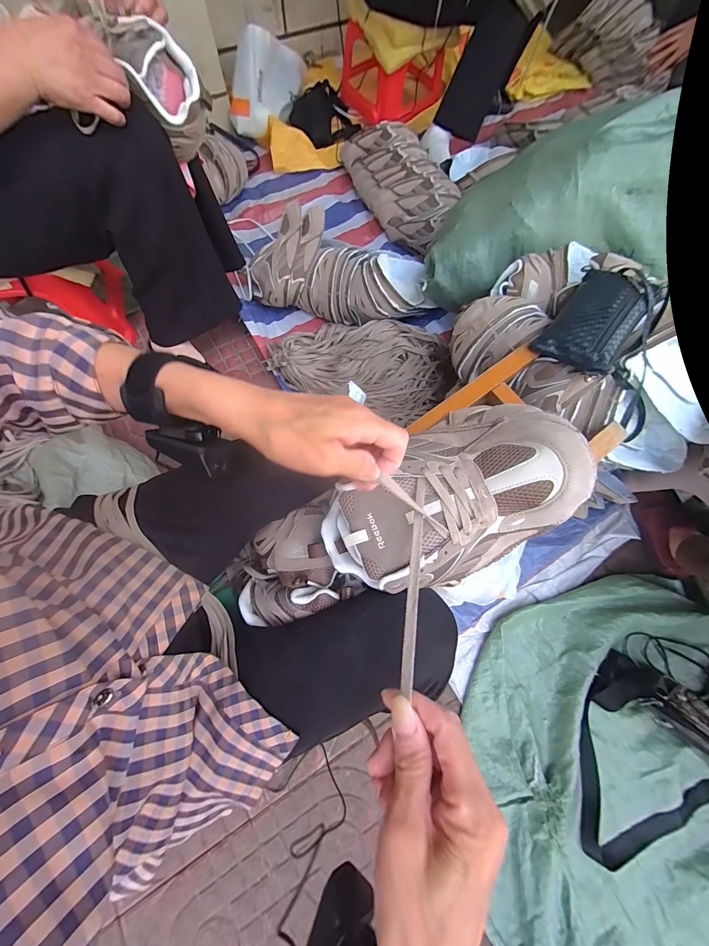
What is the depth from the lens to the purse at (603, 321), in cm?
56.3
